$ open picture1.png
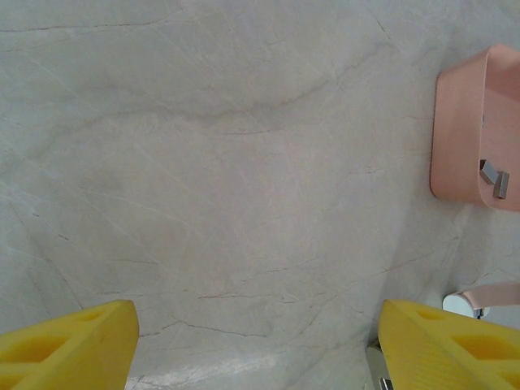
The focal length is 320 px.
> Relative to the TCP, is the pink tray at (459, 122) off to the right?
yes
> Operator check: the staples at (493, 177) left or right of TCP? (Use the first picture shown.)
right
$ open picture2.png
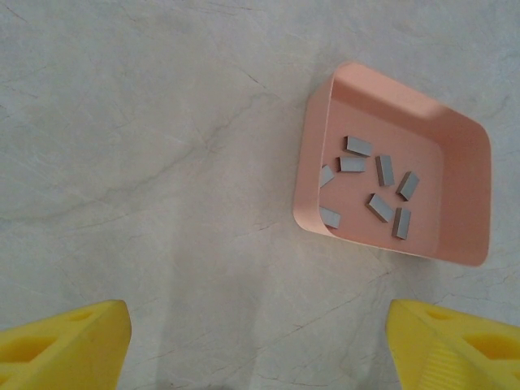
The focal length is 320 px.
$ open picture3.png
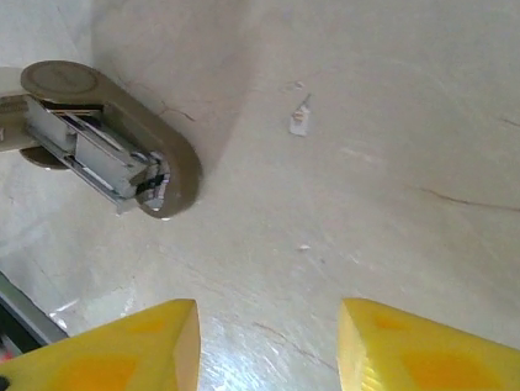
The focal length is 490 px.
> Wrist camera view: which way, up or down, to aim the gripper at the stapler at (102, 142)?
up
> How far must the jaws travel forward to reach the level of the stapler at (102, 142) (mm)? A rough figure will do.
58
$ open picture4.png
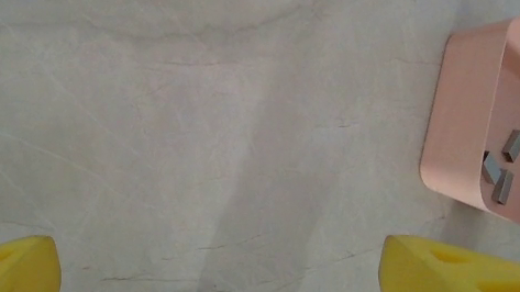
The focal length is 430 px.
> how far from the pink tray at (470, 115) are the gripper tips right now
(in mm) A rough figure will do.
242
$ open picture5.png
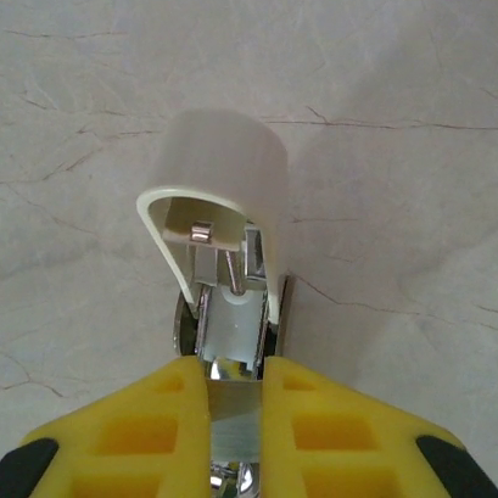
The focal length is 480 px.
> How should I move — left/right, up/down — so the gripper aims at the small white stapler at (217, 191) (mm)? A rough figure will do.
2 to the left / 45 up
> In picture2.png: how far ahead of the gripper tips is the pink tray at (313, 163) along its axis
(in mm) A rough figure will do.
143
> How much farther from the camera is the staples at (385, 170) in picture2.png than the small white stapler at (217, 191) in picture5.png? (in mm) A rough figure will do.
216
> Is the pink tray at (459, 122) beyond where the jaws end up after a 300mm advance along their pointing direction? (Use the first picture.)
no
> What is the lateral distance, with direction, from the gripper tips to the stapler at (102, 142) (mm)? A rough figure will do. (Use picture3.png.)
47 to the left
